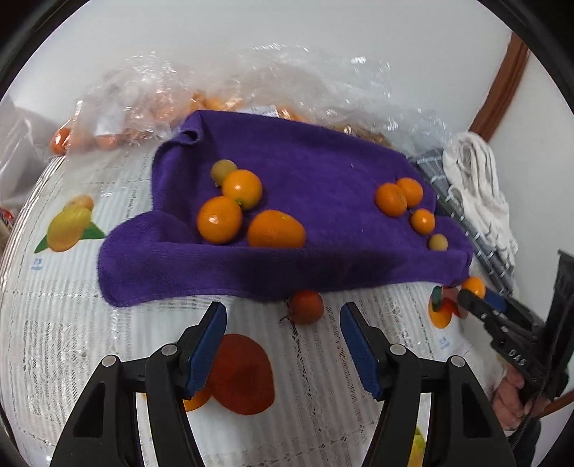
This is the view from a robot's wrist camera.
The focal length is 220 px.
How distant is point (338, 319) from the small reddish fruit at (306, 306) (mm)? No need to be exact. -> Approximately 38 millimetres.
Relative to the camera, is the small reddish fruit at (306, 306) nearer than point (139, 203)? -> Yes.
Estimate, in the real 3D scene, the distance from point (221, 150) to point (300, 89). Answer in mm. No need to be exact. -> Approximately 166 millimetres.
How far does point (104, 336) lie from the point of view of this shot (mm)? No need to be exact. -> Approximately 99 millimetres.
